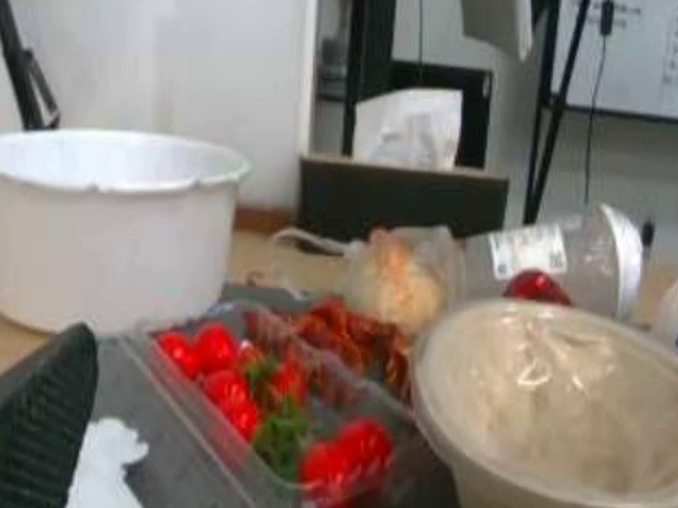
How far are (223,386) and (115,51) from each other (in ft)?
1.75

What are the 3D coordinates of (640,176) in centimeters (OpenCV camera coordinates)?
(127.8, -24.1, 299.8)

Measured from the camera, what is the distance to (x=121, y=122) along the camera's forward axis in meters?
0.85

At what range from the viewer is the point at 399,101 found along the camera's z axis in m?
0.80

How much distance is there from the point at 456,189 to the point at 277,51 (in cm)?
22.9

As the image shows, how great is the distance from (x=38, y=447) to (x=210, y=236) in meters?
0.45

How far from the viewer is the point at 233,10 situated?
78.2 cm

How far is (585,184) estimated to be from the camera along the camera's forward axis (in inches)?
117.68

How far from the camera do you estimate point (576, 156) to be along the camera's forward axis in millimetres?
2966

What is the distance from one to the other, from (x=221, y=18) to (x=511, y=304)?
0.48m

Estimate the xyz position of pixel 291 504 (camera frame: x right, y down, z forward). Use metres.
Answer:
(-0.020, 0.082, 0.307)

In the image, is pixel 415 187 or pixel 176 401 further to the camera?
pixel 415 187

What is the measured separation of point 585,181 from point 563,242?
256.7cm

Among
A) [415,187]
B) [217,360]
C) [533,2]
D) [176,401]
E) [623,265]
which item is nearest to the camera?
[176,401]

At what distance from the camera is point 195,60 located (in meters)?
0.80

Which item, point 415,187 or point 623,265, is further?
point 415,187

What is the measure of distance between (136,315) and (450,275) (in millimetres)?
241

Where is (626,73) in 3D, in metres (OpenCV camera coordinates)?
(1.069, -0.499, 2.634)

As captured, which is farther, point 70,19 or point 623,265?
point 70,19

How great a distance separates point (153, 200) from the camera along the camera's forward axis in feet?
1.58

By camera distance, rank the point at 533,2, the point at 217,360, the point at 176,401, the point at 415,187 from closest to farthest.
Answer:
the point at 176,401, the point at 217,360, the point at 415,187, the point at 533,2

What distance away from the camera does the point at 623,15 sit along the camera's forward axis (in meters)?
2.60

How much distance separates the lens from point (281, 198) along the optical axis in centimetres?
82.8
